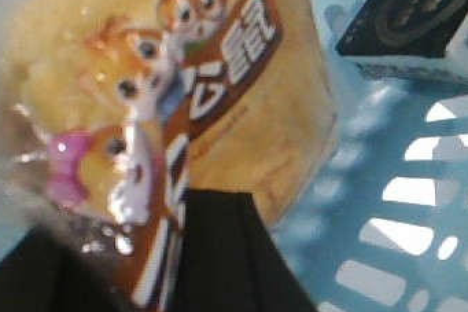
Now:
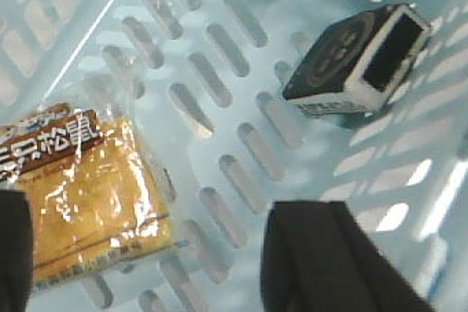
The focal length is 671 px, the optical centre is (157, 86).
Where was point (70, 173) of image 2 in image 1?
hidden
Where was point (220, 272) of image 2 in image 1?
hidden
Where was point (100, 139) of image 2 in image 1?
hidden
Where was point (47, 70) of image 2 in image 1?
hidden
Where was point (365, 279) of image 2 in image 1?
on the gripper
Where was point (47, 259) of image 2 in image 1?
hidden
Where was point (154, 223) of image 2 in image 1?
hidden
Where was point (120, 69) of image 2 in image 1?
hidden
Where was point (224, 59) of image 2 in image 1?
hidden
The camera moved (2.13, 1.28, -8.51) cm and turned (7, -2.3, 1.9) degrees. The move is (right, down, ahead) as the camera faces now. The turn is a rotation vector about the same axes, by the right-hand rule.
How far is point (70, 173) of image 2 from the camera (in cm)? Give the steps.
Same point in image 1: hidden, so can't triangulate
Estimated depth ≈ 33.7 cm
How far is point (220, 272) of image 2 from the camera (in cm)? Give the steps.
Same point in image 1: hidden, so can't triangulate
Estimated depth ≈ 36.9 cm
